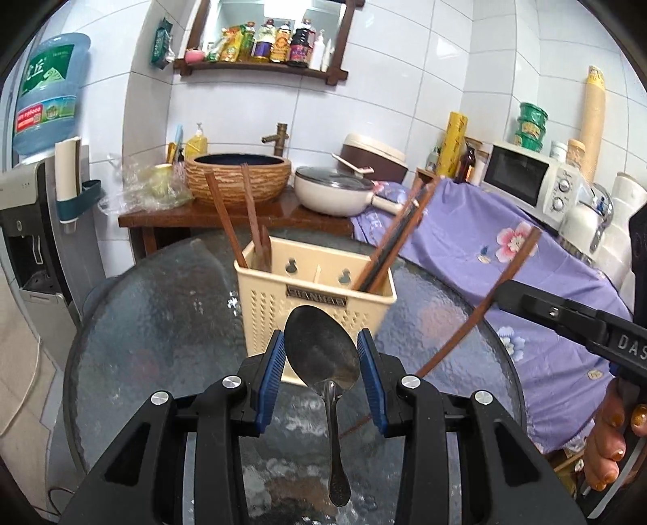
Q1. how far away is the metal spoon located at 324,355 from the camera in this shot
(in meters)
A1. I'd say 0.122 meters.

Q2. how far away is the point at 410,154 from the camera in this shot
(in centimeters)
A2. Roughly 116.4 centimeters.

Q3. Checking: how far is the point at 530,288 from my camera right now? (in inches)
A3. It's roughly 4.1 inches from the lens.

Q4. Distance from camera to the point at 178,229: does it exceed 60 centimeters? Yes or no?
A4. Yes

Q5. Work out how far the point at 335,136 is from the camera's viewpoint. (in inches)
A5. Its depth is about 41.3 inches.

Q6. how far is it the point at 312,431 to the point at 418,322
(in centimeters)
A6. roughly 28.6 centimeters

